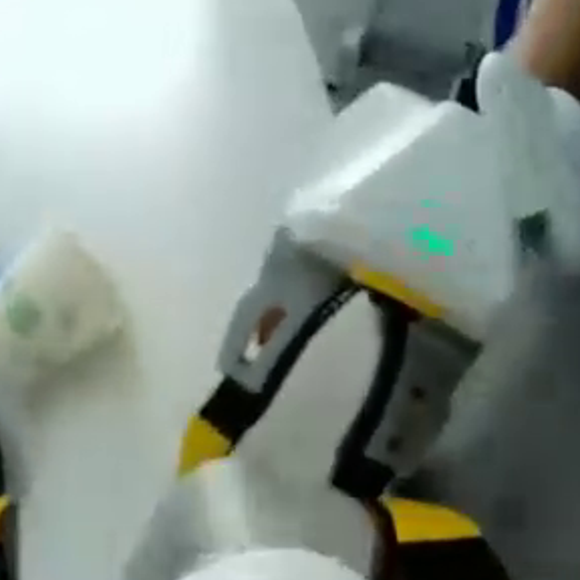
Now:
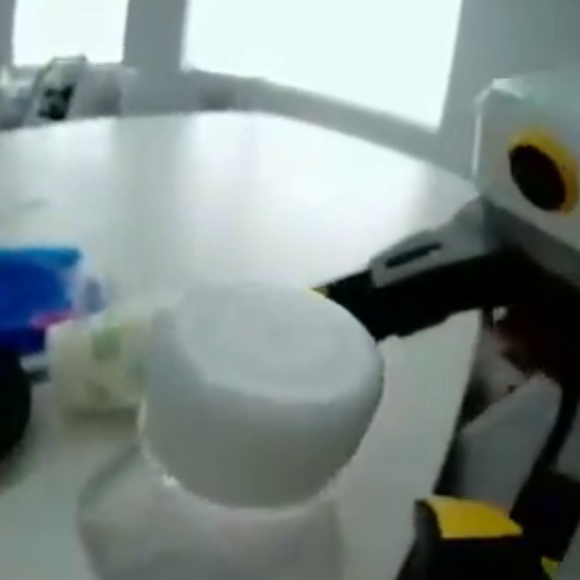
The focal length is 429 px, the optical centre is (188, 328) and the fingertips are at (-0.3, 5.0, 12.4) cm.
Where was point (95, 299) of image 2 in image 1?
out of view
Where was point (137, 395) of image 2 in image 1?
[77, 339]
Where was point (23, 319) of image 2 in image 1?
out of view
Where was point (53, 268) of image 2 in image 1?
out of view
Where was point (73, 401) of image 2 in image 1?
[22, 383]
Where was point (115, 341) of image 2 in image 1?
[30, 304]
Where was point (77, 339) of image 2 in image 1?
out of view
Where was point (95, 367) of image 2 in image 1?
[24, 341]
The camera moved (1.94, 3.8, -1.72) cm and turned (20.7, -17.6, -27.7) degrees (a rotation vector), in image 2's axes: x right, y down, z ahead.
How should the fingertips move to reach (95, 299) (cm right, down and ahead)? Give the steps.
Match in image 1: out of view, so can't triangulate
Estimated depth ≈ 34.5 cm
Right of the camera = (x − centre x) × depth ÷ focal length = (95 − 188) × 34.5 ÷ 429 = -7.5 cm
Down from the camera = (y − centre y) × depth ÷ focal length = (299 − 328) × 34.5 ÷ 429 = -2.3 cm
From the fingertips = (right, down, depth) − fingertips = (-7.5, -2.3, 34.5) − (-0.3, 5.0, 12.4) = (-7.2, -7.3, 22.1) cm
If I closed now, would that point be between the fingertips? no
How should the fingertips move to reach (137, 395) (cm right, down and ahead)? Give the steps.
Match in image 1: (77, 339)
Lens distortion: small
Corrected for the turn = (77, 339) rotated by (-20.7, 17.6, 27.7) degrees = (175, 470)
Shift in y = 470 − 395 = 75 px
Pixels from centre = 470 − 328 = 142 px
Depth = (focal length × move down − pixels from centre × move ahead) ÷ shift = (429 × 3.8 − 142 × (-1.72)) ÷ 75 = (1630.2 − (-244.24)) ÷ 75 = 1874.44 ÷ 75 = 25.0 cm
Right of the camera = (x − centre x) × depth ÷ focal length = (137 − 188) × 25.0 ÷ 429 = -3.0 cm
Down from the camera = (y − centre y) × depth ÷ focal length = (395 − 328) × 25.0 ÷ 429 = 3.9 cm
From the fingertips = (right, down, depth) − fingertips = (-3.0, 3.9, 25.0) − (-0.3, 5.0, 12.4) = (-2.7, -1.1, 12.6) cm
If I closed now, would that point be between the fingertips? no
